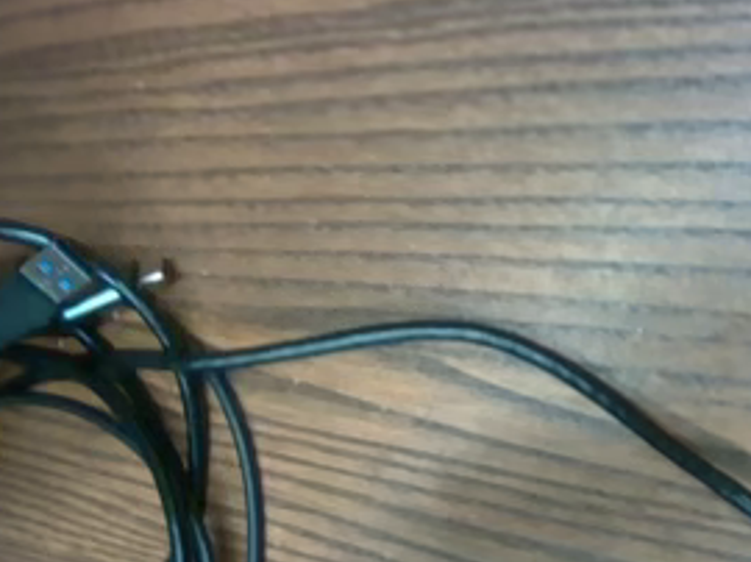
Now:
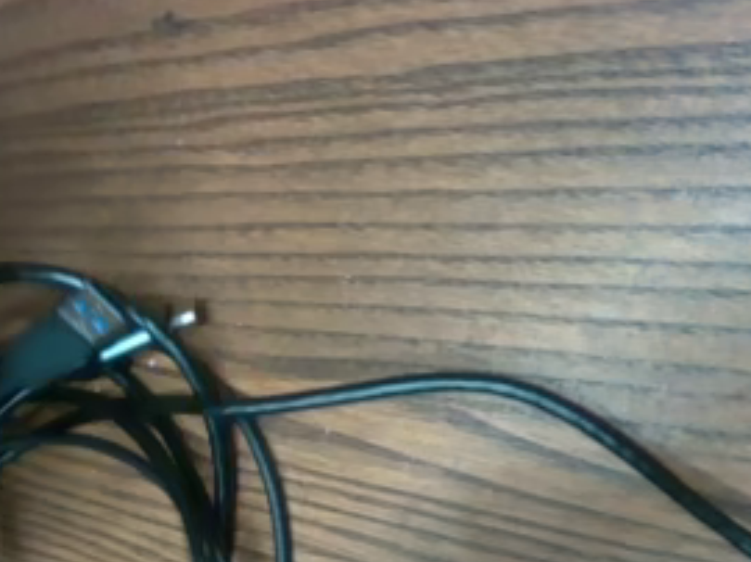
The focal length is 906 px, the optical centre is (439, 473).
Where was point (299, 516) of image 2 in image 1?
[269, 469]
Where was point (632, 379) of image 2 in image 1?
[607, 323]
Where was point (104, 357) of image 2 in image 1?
[68, 315]
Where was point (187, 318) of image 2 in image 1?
[156, 277]
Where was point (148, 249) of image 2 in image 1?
[110, 198]
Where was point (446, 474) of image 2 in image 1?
[418, 423]
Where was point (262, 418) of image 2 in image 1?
[231, 371]
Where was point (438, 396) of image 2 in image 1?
[409, 344]
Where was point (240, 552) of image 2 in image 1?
[212, 509]
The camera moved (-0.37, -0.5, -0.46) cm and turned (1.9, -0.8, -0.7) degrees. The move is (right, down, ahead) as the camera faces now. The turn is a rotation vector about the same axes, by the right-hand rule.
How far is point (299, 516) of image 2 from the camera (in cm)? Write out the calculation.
In image 1: (269, 469)
Lens distortion: small
With the camera's turn undone = (269, 469) rotated by (-1.9, 0.8, 0.7) degrees = (282, 497)
Disparity in y = 497 − 516 = -19 px
Pixels from centre = 497 − 473 = 24 px
Depth = (focal length × move down − pixels from centre × move ahead) ÷ disparity = (906 × (-0.5) − 24 × (-0.46)) ÷ (-19) = (-453 − (-11.04)) ÷ (-19) = -441.96 ÷ (-19) = 23.3 cm
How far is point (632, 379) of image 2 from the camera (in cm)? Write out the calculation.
In image 1: (607, 323)
Lens distortion: small
With the camera's turn undone = (607, 323) rotated by (-1.9, 0.8, 0.7) degrees = (621, 355)
Disparity in y = 355 − 379 = -24 px
Pixels from centre = 355 − 473 = -118 px
Depth = (focal length × move down − pixels from centre × move ahead) ÷ disparity = (906 × (-0.5) − (-118) × (-0.46)) ÷ (-24) = (-453 − 54.28) ÷ (-24) = -507.28 ÷ (-24) = 21.1 cm
